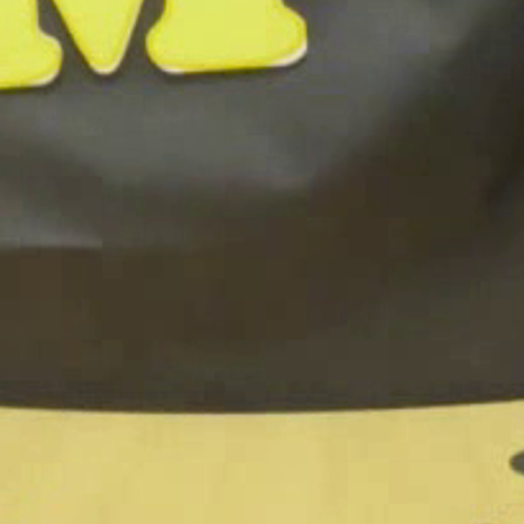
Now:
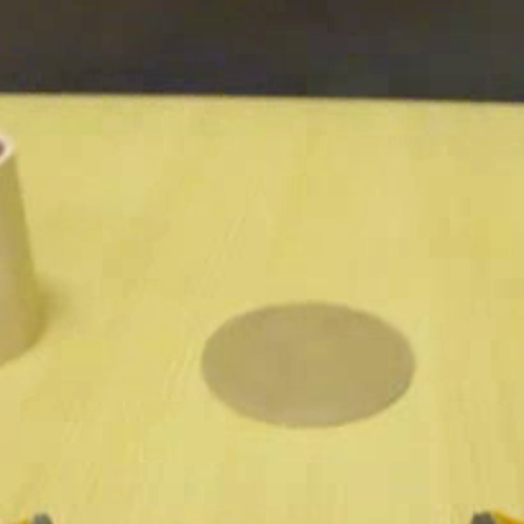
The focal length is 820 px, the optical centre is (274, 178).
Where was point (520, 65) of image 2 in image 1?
[428, 368]
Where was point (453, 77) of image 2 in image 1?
[366, 384]
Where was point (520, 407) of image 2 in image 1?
out of view
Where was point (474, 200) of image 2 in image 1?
[373, 513]
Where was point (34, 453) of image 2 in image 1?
out of view
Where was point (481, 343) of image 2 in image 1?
out of view
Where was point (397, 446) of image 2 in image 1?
out of view
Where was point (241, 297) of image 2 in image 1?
out of view
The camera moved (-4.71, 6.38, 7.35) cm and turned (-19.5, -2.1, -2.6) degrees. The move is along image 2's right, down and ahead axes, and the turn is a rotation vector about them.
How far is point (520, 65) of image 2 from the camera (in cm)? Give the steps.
Match in image 1: (428, 368)
Lens distortion: too large to triangulate
Depth ≈ 69.7 cm
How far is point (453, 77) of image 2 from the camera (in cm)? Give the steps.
Match in image 1: (366, 384)
Lens distortion: too large to triangulate
Depth ≈ 71.5 cm
